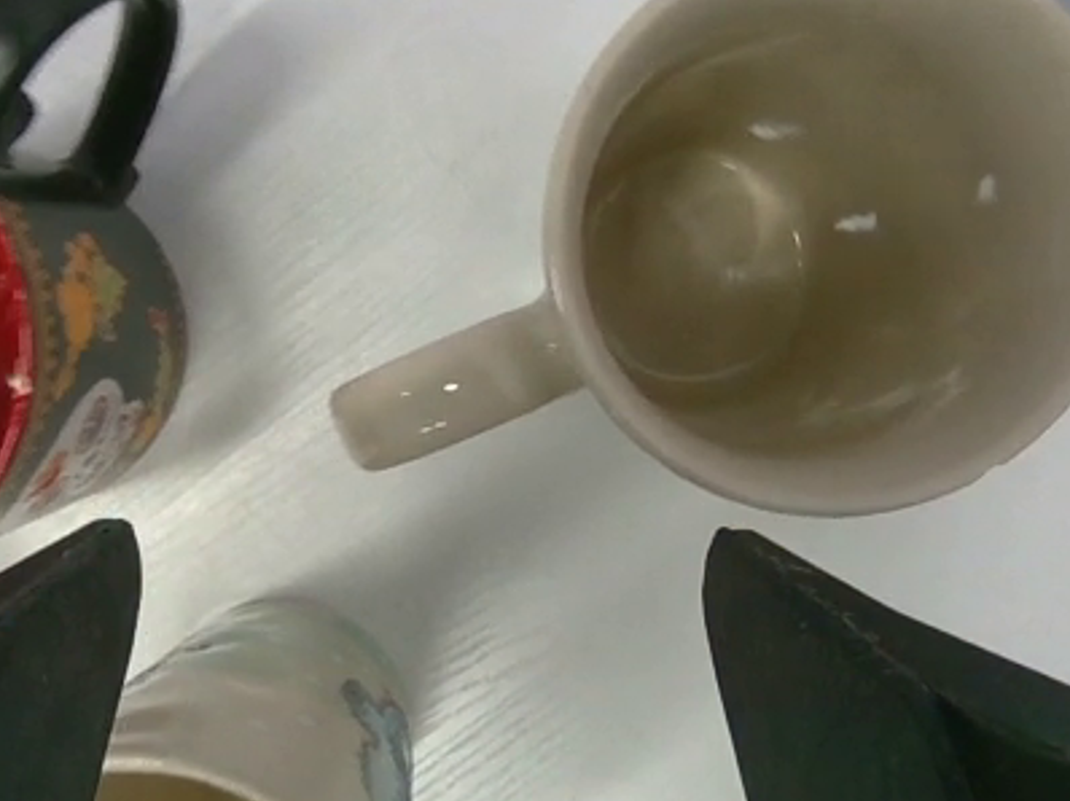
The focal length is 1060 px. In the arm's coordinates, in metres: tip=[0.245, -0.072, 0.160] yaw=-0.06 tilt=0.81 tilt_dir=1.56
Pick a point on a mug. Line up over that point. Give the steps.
Mug: at (842, 200)
Going straight down, the gripper lands at: (455, 445)
Gap right in the image ≈ 0.096 m
Gap up in the image ≈ 0.065 m
Image right, in the arm's axes = (cos(yaw), sin(yaw)) = (cos(-0.06), sin(-0.06)) = (0.998, -0.060)
Image up, in the arm's axes = (-sin(yaw), cos(yaw)) = (0.060, 0.998)
Move = gap right × image right + gap up × image up = 0.096 × (0.998, -0.060) + 0.065 × (0.060, 0.998) = (0.100, 0.059) m
New position = tip + move = (0.245, -0.072) + (0.100, 0.059) = (0.345, -0.013) m
Length of the move = √(0.100² + 0.059²) = 0.116 m
Lined up already (within 0.02 m)? 0.116 ≥ 0.02, so no
